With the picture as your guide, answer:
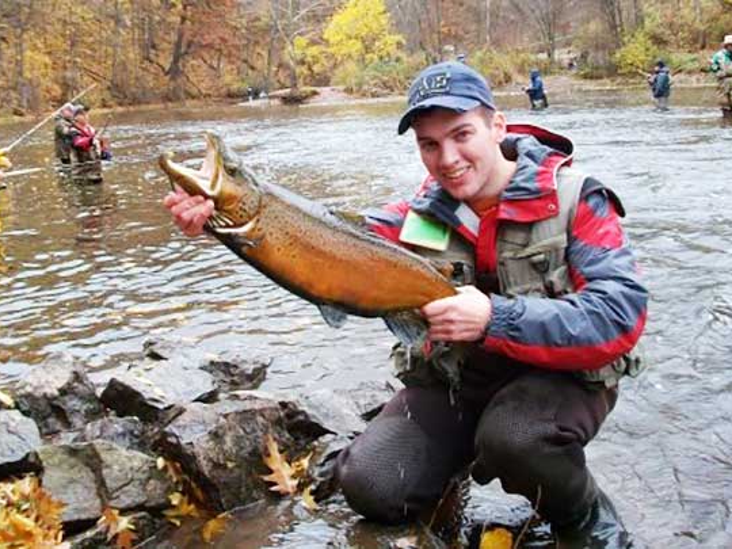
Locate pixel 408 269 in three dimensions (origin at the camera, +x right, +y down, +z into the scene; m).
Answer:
(0.15, -0.02, 2.97)

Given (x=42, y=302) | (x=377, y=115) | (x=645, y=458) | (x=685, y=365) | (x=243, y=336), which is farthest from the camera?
(x=377, y=115)

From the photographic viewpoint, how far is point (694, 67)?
4141 centimetres

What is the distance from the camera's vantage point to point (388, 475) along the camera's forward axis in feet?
11.1

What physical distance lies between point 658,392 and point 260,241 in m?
3.33

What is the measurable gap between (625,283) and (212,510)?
210 centimetres

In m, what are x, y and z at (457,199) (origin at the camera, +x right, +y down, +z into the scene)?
(0.35, -0.29, 3.29)

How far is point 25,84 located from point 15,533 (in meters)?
56.4

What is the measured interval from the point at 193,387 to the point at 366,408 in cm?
101

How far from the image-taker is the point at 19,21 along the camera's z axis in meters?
57.1

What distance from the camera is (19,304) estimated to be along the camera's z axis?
8.09m

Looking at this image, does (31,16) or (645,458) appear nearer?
(645,458)

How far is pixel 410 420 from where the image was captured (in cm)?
346

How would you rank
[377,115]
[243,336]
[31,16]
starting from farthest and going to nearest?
[31,16] > [377,115] > [243,336]

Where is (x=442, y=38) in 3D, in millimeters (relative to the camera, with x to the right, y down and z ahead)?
(6883, -21199, 76750)

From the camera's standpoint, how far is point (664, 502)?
3.85 m

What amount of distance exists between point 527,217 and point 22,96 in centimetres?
5647

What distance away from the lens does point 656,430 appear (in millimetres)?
4648

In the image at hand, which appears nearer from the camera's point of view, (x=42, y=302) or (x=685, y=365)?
(x=685, y=365)

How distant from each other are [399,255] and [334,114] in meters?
37.6

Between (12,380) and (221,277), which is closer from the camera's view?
(12,380)

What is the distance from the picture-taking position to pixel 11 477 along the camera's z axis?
3.85 m

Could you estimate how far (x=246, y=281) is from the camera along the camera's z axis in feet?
28.2
